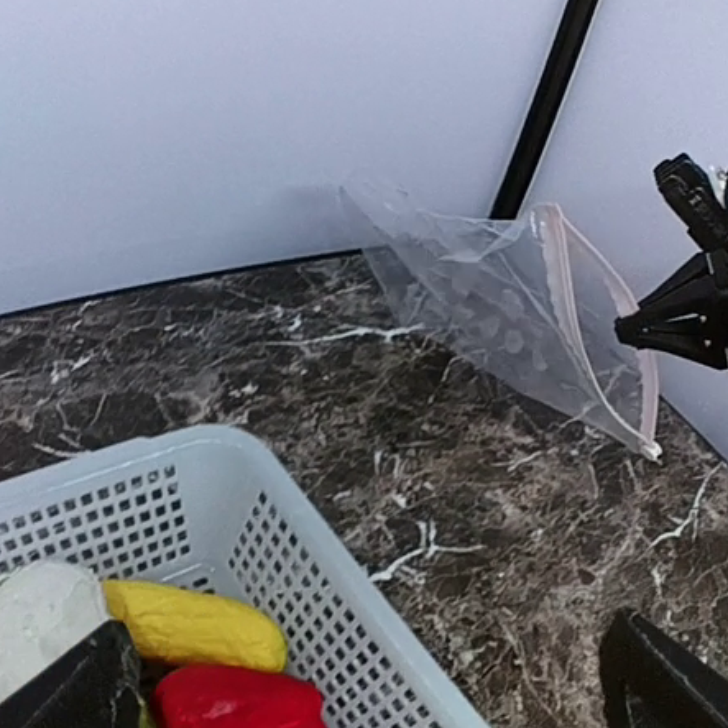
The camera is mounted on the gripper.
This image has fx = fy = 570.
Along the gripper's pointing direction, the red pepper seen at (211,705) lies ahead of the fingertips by 8cm.
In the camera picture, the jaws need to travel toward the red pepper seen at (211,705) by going down.
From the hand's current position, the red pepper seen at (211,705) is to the left.
